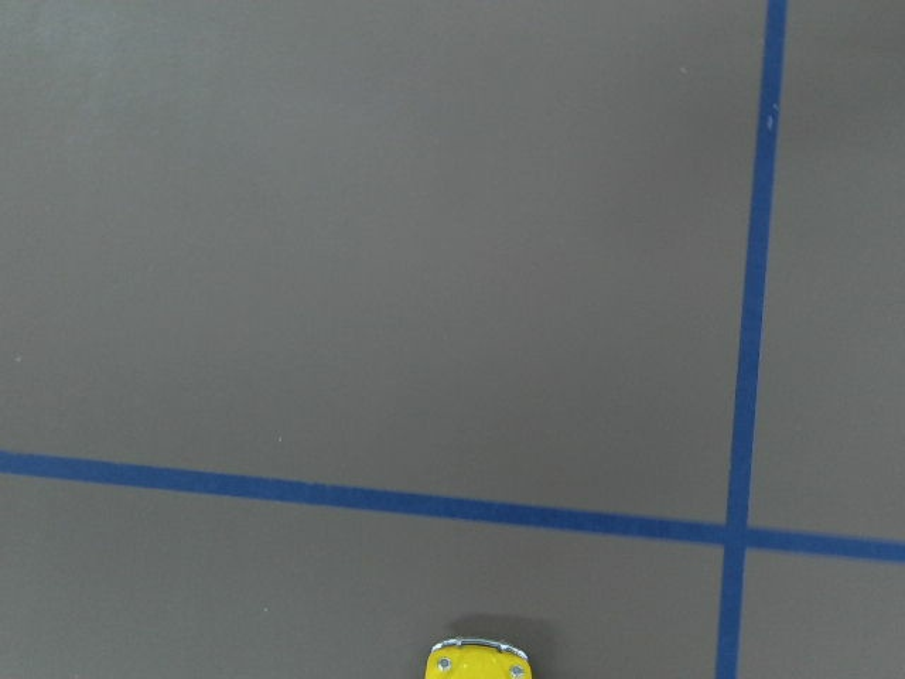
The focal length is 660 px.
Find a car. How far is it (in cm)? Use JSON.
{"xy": [463, 657], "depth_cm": 29.5}
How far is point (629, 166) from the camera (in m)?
0.324
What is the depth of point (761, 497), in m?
0.317
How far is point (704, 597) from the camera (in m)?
0.314
